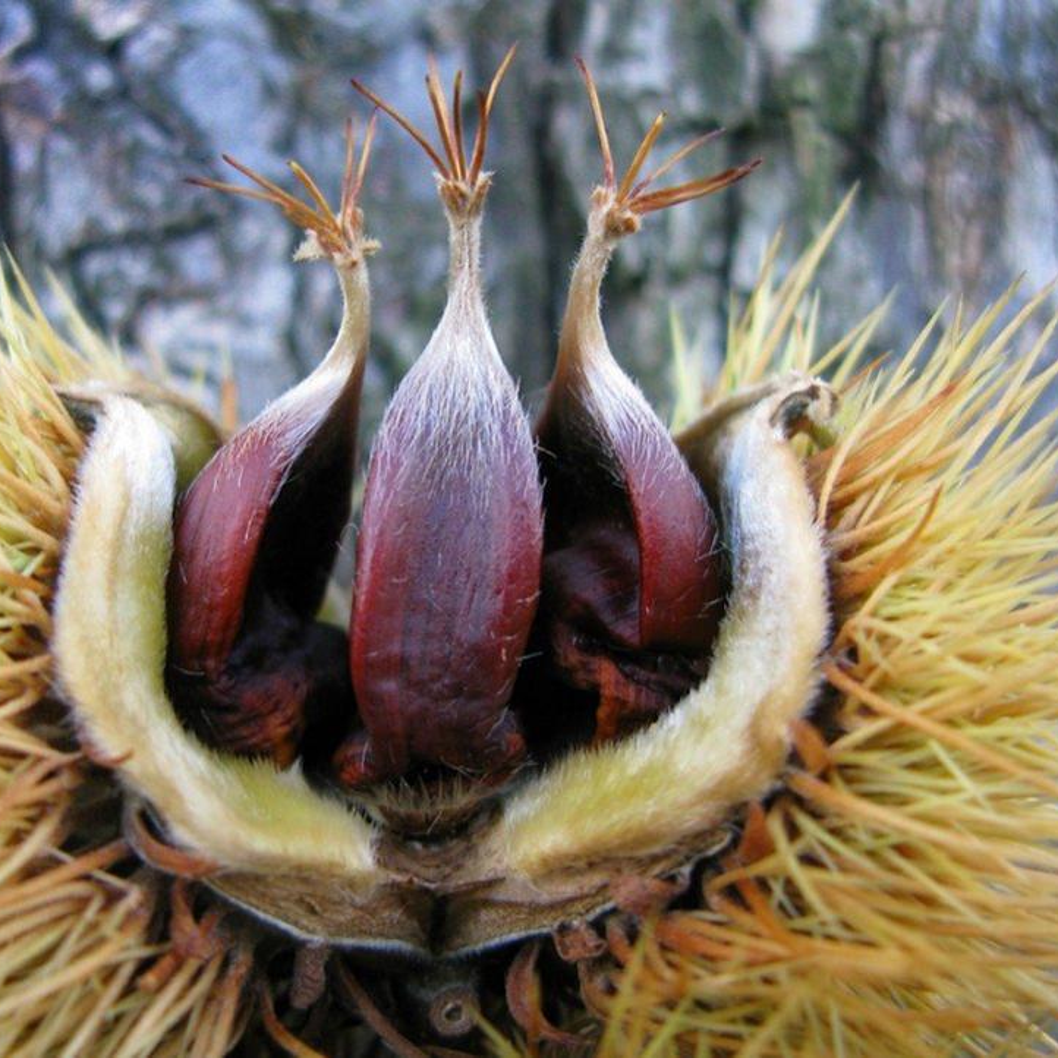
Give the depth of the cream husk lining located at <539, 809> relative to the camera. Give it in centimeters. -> About 9.5 cm.
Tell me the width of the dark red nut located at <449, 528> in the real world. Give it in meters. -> About 0.009 m.
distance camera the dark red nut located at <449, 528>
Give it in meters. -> About 0.093 m.
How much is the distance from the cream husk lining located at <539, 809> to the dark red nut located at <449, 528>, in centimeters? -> About 1.6 cm.
